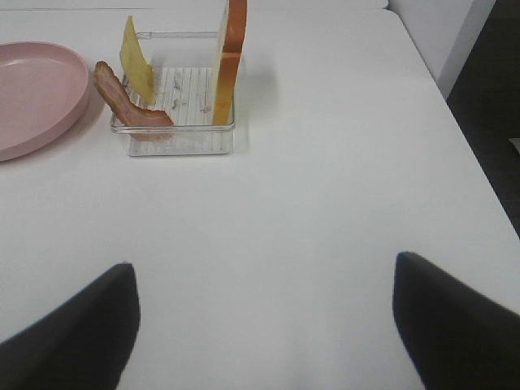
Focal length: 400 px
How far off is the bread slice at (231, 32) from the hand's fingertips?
0.347m

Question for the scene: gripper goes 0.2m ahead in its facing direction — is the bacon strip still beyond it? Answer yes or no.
Yes

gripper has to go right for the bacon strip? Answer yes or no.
No

